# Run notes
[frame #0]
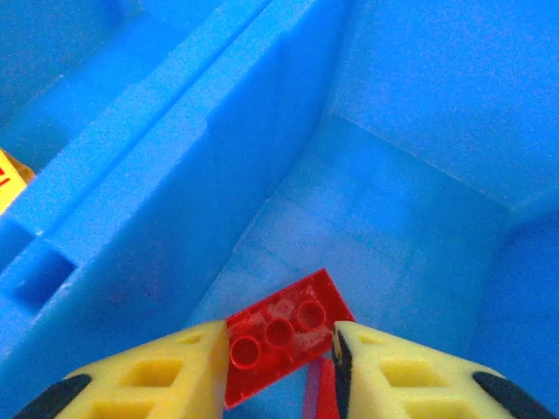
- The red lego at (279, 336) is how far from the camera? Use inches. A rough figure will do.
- In camera coordinates, the red lego at (279, 336) has a depth of 6 inches.
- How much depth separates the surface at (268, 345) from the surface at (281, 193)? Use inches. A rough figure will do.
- With the surface at (268, 345) set to zero depth, the surface at (281, 193) sits at 2 inches.
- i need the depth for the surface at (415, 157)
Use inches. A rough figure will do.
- The surface at (415, 157) has a depth from the camera of 8 inches.
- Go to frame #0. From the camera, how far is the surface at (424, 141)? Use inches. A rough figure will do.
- The camera sees the surface at (424, 141) at a depth of 8 inches.
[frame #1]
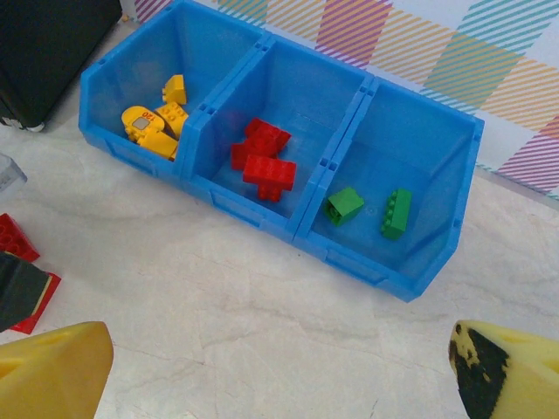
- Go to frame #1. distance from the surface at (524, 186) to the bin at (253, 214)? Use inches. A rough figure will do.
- In the real scene, the surface at (524, 186) and the bin at (253, 214) are separated by 18 inches, point to point.
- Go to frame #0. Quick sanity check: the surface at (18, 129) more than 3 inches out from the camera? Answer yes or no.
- Yes
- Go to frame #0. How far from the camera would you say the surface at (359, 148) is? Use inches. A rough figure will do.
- The distance between the lens and the surface at (359, 148) is 8 inches.
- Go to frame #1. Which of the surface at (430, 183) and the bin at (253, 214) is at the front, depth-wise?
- Between the surface at (430, 183) and the bin at (253, 214), the one more in the foreground is the bin at (253, 214).
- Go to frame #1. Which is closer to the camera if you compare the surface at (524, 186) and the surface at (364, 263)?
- Depth-wise, of the surface at (524, 186) and the surface at (364, 263), the nearer is the surface at (364, 263).
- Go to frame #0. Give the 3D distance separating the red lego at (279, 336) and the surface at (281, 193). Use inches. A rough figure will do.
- The surface at (281, 193) lies at a distance from the red lego at (279, 336) of about 3 inches.
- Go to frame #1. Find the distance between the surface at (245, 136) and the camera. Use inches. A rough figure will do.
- The image puts the surface at (245, 136) at a depth of 20 inches.
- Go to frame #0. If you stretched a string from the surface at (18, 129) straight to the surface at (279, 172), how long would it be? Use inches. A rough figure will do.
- A string stretched from the surface at (18, 129) to the surface at (279, 172) would measure 6 inches.
